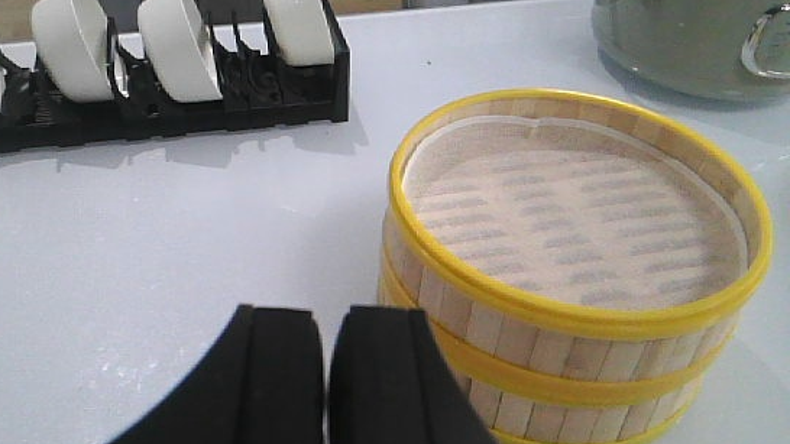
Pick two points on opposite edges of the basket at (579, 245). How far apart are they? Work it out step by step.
Actual size: about 20.5 cm
Opposite edges: (390, 170), (715, 355)
Size in the image = sqrt((715 - 390)^2 + (355 - 170)^2) = 374 px
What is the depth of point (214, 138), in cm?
68.8
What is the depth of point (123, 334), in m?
0.50
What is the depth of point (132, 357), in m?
0.48
